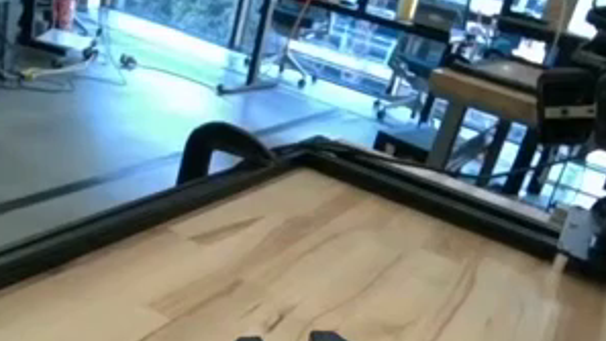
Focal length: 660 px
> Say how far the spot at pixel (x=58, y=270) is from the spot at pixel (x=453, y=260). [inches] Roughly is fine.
15 in.
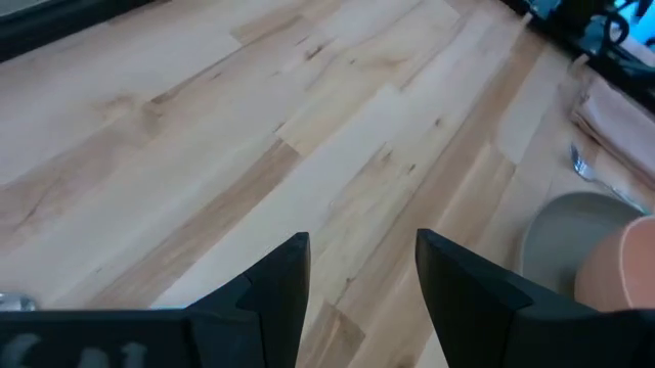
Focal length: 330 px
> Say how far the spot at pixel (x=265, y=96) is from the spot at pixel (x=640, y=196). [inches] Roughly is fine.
19 in.
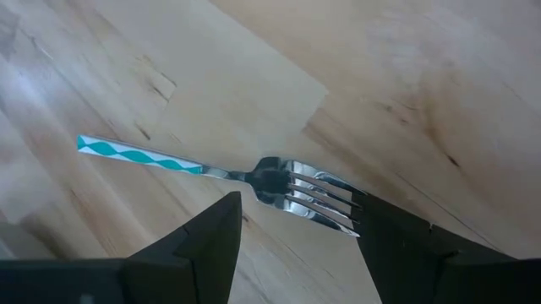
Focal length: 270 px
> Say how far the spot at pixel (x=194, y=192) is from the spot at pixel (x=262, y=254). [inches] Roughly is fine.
2 in.
